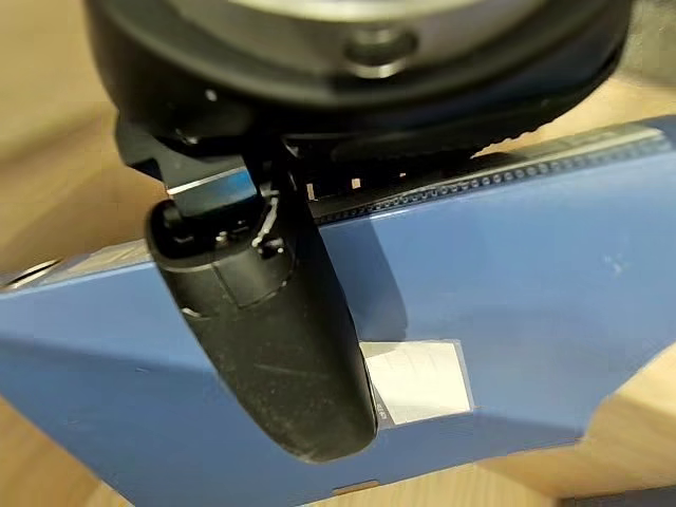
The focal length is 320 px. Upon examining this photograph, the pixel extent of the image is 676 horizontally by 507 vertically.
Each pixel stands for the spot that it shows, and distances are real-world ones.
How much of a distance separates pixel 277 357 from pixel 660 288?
0.428 ft

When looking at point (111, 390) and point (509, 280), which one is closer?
point (509, 280)

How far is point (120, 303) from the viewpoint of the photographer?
0.368ft

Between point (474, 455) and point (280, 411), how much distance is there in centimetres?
14.3

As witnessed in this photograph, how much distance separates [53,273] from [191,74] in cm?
11.0

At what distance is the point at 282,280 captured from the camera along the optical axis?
0.206 ft

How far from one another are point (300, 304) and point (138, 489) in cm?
18.8

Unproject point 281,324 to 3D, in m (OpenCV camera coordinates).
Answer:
(-0.012, 0.013, 0.068)

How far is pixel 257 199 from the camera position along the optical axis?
0.06 meters

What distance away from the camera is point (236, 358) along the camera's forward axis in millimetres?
71

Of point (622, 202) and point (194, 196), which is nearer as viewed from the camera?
point (194, 196)

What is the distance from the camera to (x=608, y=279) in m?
0.11

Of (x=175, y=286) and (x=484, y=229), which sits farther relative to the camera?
(x=484, y=229)

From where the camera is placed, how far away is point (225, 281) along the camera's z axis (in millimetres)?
60

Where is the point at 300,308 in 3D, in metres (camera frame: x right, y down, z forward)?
(-0.008, 0.010, 0.067)

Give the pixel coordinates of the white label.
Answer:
(417, 381)

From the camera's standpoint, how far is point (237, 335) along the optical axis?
68mm

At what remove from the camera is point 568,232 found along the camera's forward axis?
0.10m
